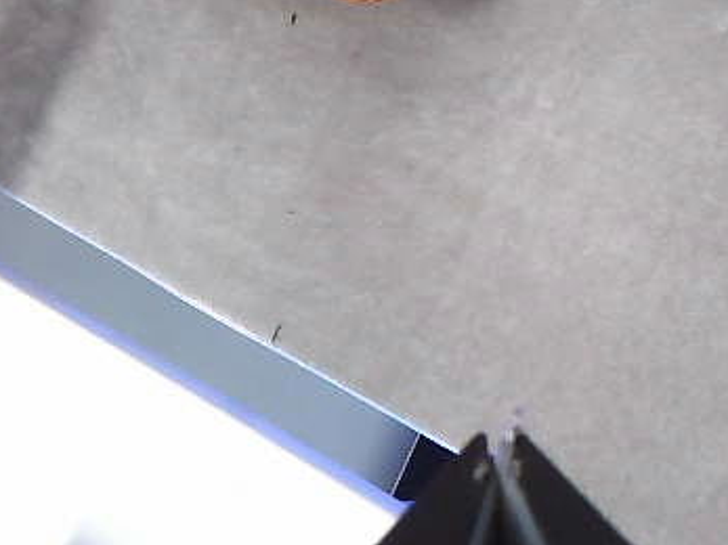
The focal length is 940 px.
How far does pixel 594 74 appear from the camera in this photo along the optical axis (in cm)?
40.1

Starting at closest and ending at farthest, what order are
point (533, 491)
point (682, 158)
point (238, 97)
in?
point (533, 491) < point (682, 158) < point (238, 97)

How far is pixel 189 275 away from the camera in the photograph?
1.638 ft

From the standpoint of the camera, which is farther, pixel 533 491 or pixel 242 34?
pixel 242 34

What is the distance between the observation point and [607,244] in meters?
0.390

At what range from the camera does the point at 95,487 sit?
55.6 centimetres

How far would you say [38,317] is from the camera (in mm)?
617

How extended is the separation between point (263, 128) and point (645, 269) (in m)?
0.209

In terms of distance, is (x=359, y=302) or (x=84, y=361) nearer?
(x=359, y=302)

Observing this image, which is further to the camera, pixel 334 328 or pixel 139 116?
pixel 139 116

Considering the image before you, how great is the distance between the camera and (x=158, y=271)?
1.669 ft

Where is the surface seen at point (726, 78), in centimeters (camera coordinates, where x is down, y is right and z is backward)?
(-8.0, 14.8, -37.2)

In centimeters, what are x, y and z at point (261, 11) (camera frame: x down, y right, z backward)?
(-13.3, -5.1, -49.6)

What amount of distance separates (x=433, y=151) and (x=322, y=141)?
2.41 inches

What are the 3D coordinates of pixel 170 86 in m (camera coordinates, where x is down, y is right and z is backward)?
(-0.098, -0.100, -0.520)

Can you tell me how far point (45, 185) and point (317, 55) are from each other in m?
0.182

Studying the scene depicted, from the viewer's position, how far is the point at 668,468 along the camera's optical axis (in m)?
0.367

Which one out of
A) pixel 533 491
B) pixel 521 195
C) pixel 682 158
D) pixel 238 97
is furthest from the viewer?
pixel 238 97

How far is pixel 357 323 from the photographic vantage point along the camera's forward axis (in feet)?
1.467

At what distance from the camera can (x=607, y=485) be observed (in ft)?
1.243

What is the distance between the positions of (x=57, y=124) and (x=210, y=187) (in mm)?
114

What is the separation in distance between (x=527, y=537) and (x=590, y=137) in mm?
322

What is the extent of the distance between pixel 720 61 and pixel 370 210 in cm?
17.2
